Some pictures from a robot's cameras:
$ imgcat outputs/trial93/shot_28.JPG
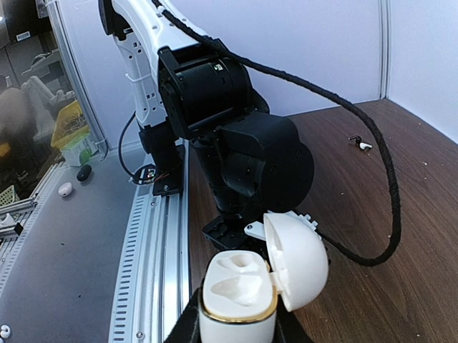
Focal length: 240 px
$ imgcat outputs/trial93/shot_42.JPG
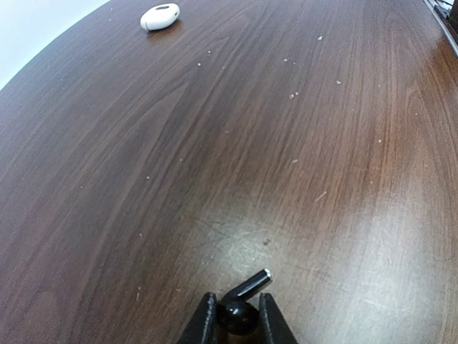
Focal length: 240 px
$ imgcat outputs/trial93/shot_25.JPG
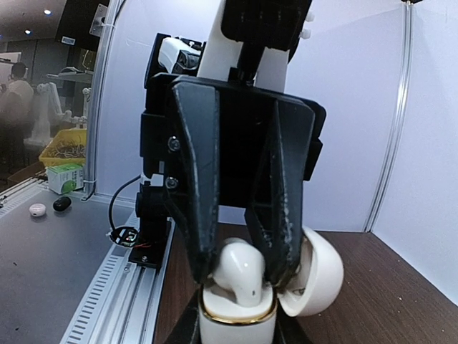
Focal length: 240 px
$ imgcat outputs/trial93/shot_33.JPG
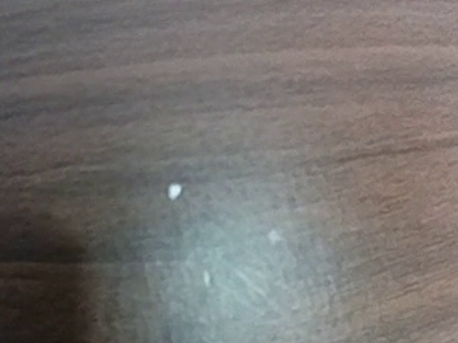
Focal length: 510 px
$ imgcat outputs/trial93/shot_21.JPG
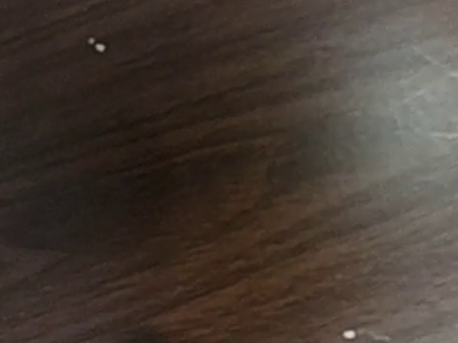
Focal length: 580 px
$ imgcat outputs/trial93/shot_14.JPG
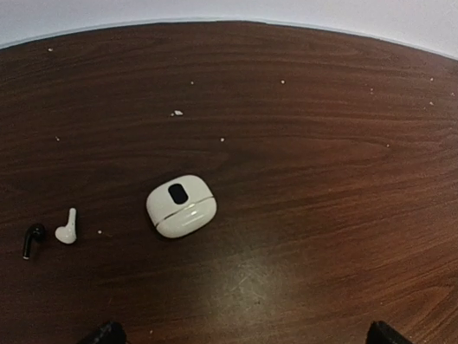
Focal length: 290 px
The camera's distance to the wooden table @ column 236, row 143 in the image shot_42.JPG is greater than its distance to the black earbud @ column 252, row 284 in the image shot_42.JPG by 4 centimetres.
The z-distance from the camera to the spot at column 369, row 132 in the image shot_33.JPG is 12 centimetres.
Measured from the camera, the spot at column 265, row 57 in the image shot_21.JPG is 16 centimetres away.
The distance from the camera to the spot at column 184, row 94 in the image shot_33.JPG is 11 centimetres.
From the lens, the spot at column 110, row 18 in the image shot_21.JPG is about 16 centimetres away.
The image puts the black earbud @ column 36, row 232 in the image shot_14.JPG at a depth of 20 centimetres.
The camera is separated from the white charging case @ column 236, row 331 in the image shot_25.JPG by 5 centimetres.
